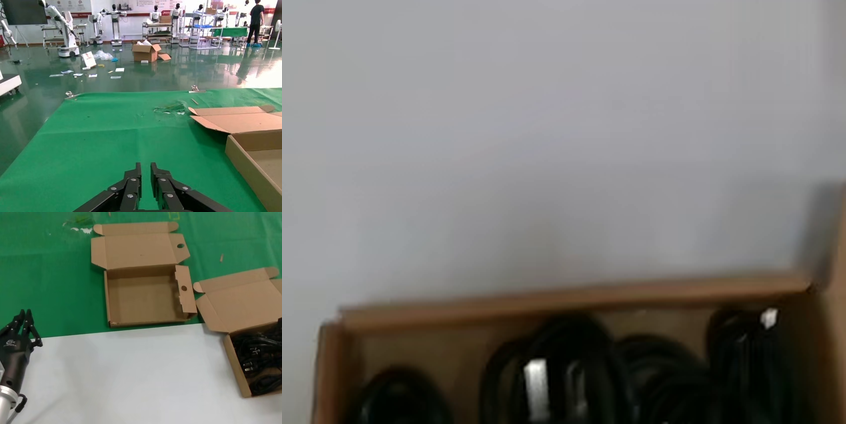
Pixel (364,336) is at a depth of 32 cm.
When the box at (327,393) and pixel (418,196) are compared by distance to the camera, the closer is the box at (327,393).
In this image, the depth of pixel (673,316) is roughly 34 cm.
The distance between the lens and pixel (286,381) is 32 cm.
